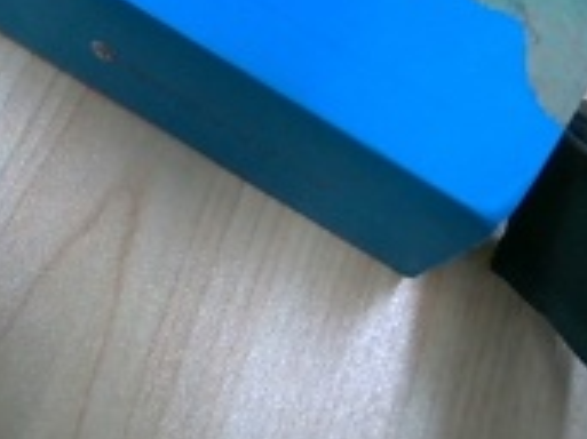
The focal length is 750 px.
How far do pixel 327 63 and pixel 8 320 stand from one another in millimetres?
51

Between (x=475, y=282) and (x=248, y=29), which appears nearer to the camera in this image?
(x=248, y=29)

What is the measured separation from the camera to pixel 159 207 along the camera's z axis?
10.1cm

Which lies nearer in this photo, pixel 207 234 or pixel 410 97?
pixel 410 97

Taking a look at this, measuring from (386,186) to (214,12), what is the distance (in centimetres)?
2.6

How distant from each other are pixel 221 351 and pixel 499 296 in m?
0.04

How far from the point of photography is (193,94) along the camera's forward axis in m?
0.09

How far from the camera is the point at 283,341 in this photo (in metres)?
0.10

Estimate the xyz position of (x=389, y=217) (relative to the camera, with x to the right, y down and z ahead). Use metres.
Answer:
(0.010, 0.000, 0.090)

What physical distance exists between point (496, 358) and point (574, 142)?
32mm

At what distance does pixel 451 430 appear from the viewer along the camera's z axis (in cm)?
9.9

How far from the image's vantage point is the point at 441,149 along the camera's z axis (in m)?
0.08

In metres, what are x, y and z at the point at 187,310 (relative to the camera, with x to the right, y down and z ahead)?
(-0.014, 0.012, 0.097)

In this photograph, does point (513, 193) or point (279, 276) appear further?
point (279, 276)

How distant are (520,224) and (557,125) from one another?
17mm

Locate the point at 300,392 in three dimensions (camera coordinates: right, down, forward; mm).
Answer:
(0, 21, 97)

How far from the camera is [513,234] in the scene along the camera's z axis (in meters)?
0.10

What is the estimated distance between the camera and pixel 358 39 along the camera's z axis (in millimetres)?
80

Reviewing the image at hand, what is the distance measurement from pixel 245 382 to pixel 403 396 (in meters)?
0.02

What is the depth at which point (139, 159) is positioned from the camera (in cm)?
10.2

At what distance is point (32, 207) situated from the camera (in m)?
0.10
